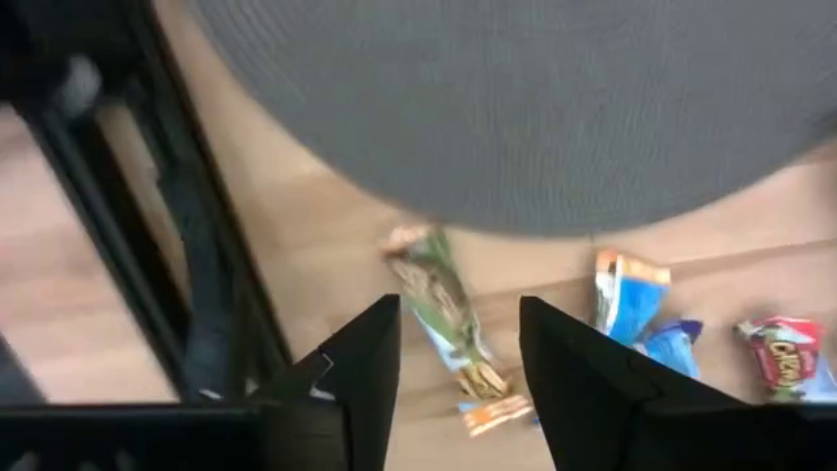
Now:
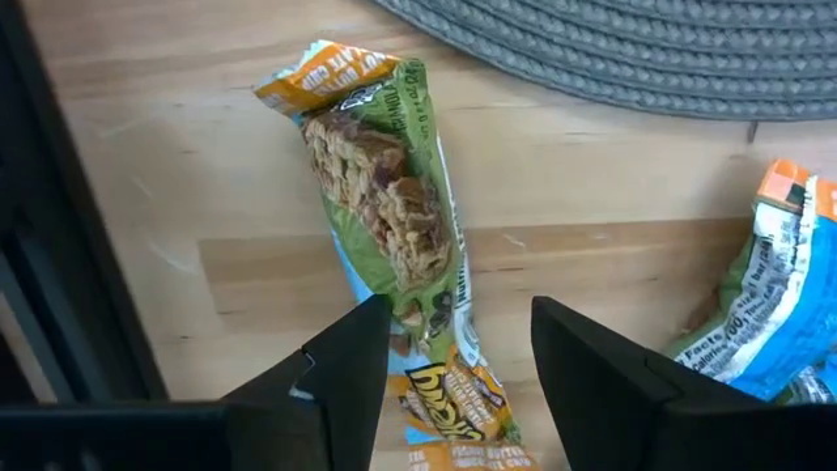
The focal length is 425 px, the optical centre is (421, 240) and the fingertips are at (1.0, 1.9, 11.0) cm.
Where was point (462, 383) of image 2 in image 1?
[487, 369]
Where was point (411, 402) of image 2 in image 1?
[462, 383]
